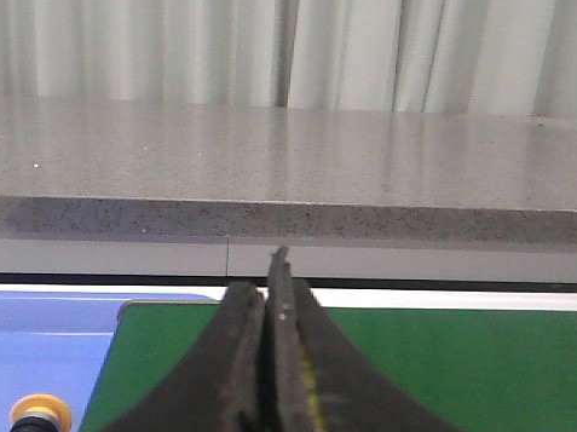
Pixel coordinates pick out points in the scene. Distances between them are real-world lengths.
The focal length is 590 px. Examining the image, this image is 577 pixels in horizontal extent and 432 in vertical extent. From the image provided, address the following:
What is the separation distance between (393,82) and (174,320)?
0.904m

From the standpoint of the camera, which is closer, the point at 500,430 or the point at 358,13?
the point at 500,430

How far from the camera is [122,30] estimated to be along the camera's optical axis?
3.530 feet

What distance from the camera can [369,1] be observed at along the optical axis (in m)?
1.120

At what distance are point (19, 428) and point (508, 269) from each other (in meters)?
0.487

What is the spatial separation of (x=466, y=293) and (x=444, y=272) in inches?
1.31

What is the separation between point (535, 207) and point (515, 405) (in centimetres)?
31.5

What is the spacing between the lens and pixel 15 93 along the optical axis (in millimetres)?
1083

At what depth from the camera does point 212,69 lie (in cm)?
112.7

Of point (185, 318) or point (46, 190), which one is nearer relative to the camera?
point (185, 318)

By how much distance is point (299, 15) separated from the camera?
111.6cm

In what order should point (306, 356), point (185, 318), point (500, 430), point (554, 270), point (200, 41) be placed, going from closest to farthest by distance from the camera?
point (306, 356) → point (500, 430) → point (185, 318) → point (554, 270) → point (200, 41)

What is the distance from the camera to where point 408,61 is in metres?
1.176

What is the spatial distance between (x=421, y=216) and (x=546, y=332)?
19.3cm

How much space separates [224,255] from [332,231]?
0.111 metres

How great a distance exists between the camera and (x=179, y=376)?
0.078m

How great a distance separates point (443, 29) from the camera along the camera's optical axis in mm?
1149

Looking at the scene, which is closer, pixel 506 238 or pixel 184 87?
pixel 506 238

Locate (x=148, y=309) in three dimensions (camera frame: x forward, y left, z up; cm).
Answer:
(41.5, 9.7, -6.4)

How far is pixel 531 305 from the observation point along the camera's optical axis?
62.8 cm

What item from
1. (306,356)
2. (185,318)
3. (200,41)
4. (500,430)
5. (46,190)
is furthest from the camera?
(200,41)

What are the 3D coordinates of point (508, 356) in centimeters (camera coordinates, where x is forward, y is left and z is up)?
(40.3, -14.3, -9.1)

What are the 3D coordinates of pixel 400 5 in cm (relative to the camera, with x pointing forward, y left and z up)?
(113.9, -21.6, 40.4)
